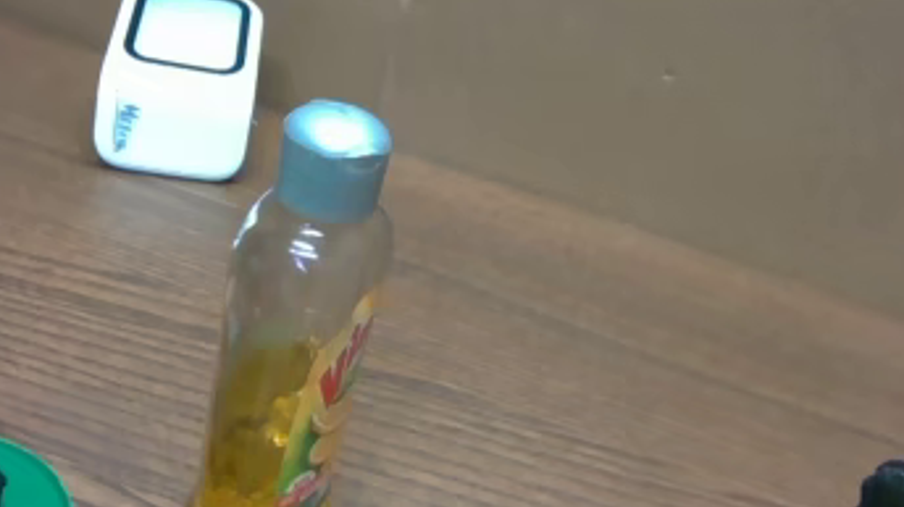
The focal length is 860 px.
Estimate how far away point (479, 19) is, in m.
0.608
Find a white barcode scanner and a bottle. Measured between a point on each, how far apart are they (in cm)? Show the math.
White barcode scanner: pixel (180, 69), depth ≈ 51.2 cm
Bottle: pixel (314, 240), depth ≈ 23.9 cm
Offset across the image ≈ 15.1 cm
Depth offset = 51.2 - 23.9 = 27.3 cm
Distance = √(offset across the image² + depth offset²) = √(15.1² + 27.3²) = 31.2 cm
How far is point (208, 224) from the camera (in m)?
0.486
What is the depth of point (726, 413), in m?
0.448
